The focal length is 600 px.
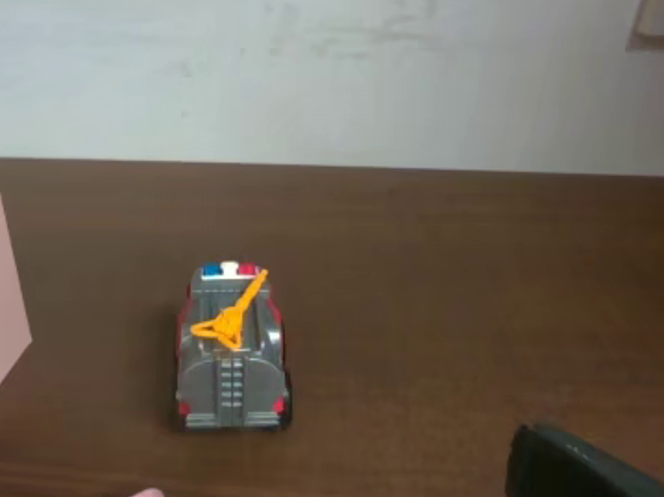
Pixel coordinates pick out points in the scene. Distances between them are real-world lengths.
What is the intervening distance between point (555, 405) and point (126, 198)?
1.234 feet

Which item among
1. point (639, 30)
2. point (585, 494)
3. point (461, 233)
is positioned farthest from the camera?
point (639, 30)

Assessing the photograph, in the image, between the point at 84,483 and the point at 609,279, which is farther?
the point at 609,279

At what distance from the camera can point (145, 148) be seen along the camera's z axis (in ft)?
1.958

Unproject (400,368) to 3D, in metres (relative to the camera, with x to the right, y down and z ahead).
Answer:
(0.039, 0.071, 0.370)

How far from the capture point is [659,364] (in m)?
0.400

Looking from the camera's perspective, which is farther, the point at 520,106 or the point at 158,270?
the point at 520,106

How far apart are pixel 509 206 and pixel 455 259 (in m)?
0.123

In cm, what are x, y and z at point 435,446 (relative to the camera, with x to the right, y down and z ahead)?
(5.1, 10.1, 32.1)

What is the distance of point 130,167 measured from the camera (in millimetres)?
588

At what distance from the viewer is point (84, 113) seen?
571 mm

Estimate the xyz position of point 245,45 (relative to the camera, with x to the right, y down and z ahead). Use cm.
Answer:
(-8.3, -19.2, 55.5)

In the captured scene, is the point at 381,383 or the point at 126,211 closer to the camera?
the point at 381,383

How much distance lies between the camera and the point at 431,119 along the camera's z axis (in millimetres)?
613

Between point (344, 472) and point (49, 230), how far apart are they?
1.044 feet

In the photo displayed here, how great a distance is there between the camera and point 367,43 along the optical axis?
566 mm

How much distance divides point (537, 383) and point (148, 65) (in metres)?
0.429

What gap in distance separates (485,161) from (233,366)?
442 mm

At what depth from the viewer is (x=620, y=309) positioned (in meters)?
0.448

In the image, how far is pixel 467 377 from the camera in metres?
0.371

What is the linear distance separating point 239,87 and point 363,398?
0.350 metres

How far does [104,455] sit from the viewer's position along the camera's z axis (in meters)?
0.287

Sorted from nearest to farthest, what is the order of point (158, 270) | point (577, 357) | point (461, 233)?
point (577, 357), point (158, 270), point (461, 233)
